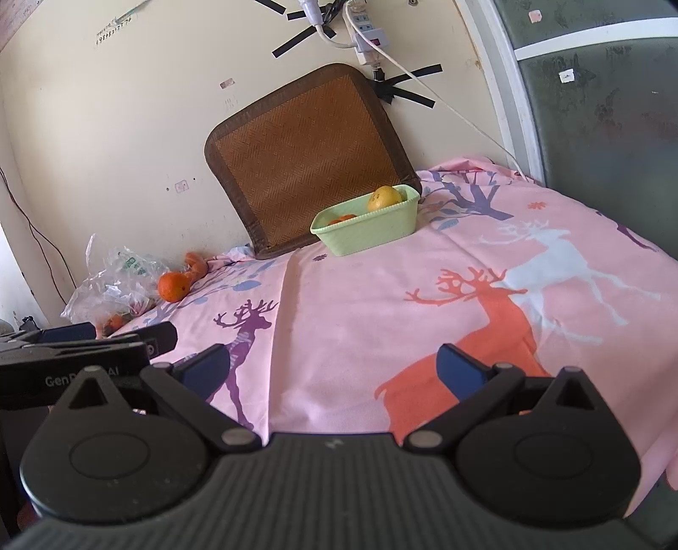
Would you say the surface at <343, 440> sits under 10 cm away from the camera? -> Yes.
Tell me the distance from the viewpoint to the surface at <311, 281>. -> About 43.3 cm.
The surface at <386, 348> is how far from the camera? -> About 26.7 cm.
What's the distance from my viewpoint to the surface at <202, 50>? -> About 53.8 cm.
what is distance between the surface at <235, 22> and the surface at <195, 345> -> About 66.2 cm.
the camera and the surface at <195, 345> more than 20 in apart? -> No.
